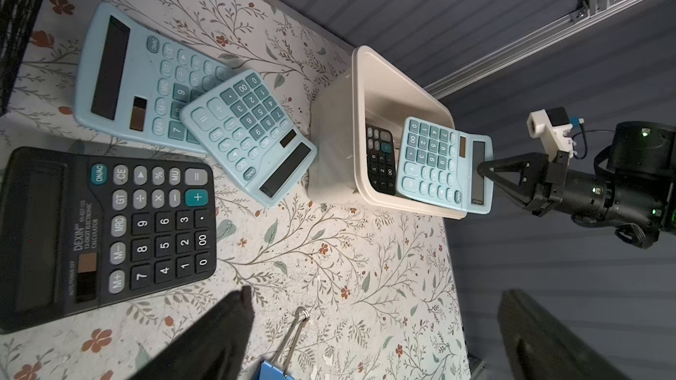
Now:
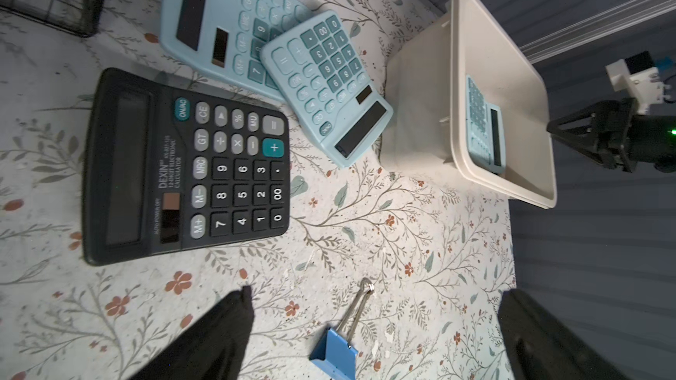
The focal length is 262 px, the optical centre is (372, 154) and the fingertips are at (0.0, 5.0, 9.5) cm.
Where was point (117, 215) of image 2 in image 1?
[28, 282]
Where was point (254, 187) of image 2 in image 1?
[178, 237]
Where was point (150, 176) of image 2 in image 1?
[64, 240]
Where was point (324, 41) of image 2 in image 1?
[245, 96]
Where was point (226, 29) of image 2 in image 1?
[144, 96]
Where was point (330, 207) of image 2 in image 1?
[260, 245]
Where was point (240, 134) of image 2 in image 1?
[161, 189]
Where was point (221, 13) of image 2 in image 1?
[139, 83]
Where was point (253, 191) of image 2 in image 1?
[176, 240]
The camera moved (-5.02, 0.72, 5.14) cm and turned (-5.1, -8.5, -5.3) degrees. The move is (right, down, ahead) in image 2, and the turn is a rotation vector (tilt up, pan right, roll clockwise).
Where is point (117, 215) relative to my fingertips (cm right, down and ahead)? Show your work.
In image 1: (28, 282)
Lens distortion: small
With the camera's turn undone = (28, 282) rotated by (5.1, 8.5, 5.3) degrees = (118, 213)
Disparity in y = 213 − 215 = -2 px, too small to triangulate
Estimated depth ≈ 16.6 cm
Right of the camera ≈ -16.2 cm
Down from the camera ≈ 3.6 cm
Offset = (right, down, depth) − fingertips = (-16.2, 3.6, 16.6) − (0.0, 5.0, 9.5) = (-16.2, -1.4, 7.1) cm
Between the fingers? no
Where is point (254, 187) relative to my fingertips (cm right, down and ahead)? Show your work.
In image 1: (178, 237)
Lens distortion: small, but non-square pixels can throw off triangulation
Estimated depth ≈ 23.9 cm
Right of the camera ≈ -10.7 cm
Down from the camera ≈ 2.8 cm
Offset = (right, down, depth) − fingertips = (-10.7, 2.8, 23.9) − (0.0, 5.0, 9.5) = (-10.7, -2.2, 14.4) cm
Between the fingers? no
